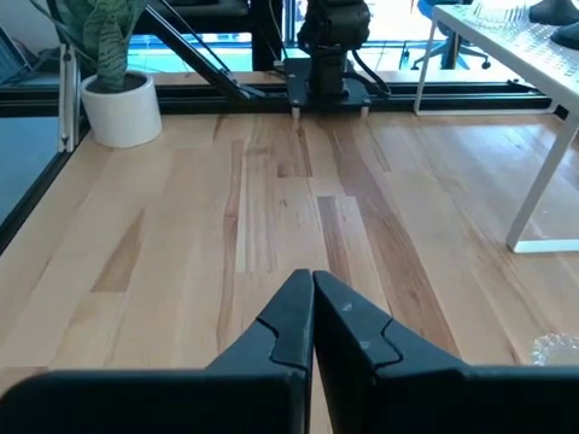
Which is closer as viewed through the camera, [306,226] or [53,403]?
[53,403]

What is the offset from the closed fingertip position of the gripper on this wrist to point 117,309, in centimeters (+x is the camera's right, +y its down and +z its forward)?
(-15.1, 5.8, 21.2)

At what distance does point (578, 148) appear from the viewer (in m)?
0.538

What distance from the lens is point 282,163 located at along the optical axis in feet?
1.638

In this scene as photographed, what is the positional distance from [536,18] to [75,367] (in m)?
0.585

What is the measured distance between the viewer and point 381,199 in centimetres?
44.4

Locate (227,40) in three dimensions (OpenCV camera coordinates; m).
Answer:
(-0.151, -0.428, 0.940)

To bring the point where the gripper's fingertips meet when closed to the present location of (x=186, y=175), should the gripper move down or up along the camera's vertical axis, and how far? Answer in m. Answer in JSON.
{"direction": "up", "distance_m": 0.070}

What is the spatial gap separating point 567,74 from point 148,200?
0.417 meters

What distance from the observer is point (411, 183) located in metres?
0.470

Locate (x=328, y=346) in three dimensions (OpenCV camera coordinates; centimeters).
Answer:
(0.8, 2.7, 8.2)

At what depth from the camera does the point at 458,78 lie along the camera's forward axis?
0.672 m

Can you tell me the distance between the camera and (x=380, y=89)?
0.632m

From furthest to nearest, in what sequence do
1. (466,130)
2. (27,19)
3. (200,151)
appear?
(27,19) > (466,130) > (200,151)

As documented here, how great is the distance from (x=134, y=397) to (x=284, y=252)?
13.51 inches

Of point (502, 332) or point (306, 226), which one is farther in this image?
point (306, 226)

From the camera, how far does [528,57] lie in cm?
35.9

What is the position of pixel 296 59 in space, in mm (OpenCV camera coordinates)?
(12, -293, 725)

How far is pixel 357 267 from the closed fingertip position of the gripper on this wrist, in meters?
0.262

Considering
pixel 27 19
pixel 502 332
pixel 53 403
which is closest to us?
pixel 53 403

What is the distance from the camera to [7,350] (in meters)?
0.289

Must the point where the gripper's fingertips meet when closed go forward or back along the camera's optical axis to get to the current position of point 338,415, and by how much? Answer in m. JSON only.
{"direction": "back", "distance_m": 0.032}

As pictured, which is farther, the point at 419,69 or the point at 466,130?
the point at 419,69

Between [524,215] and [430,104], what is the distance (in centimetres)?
31.1

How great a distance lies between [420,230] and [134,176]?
1.105ft

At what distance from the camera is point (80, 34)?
0.453m

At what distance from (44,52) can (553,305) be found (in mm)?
3486
